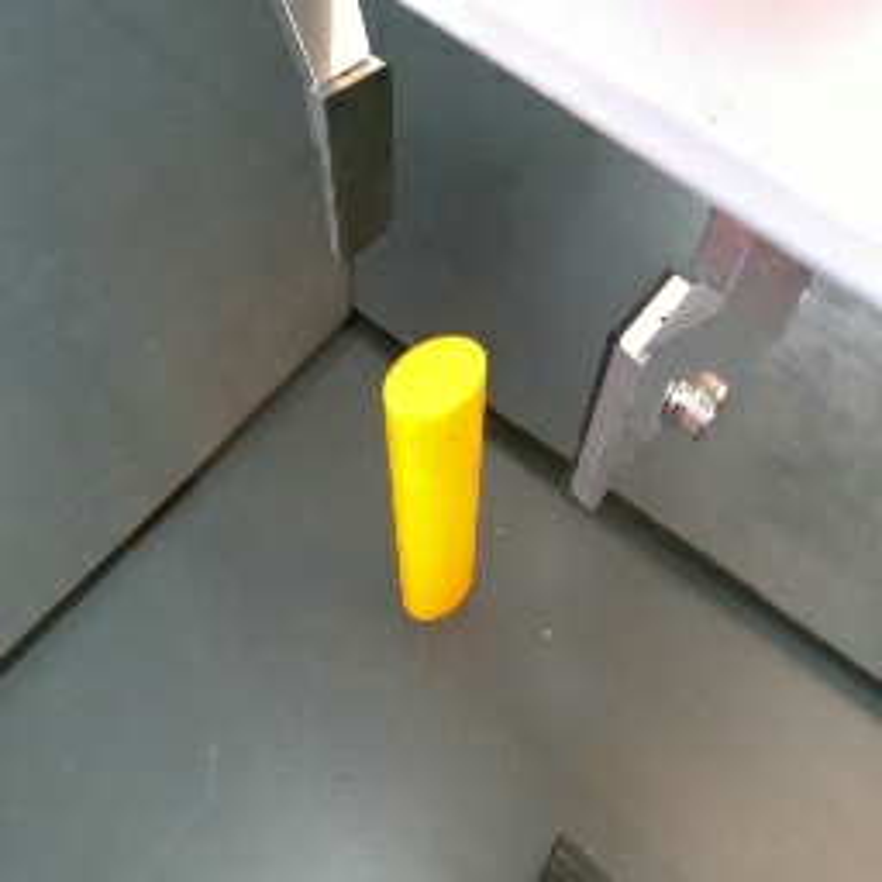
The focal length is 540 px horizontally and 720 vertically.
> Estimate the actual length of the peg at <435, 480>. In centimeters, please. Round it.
~10 cm
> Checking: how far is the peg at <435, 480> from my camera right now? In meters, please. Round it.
~0.18 m
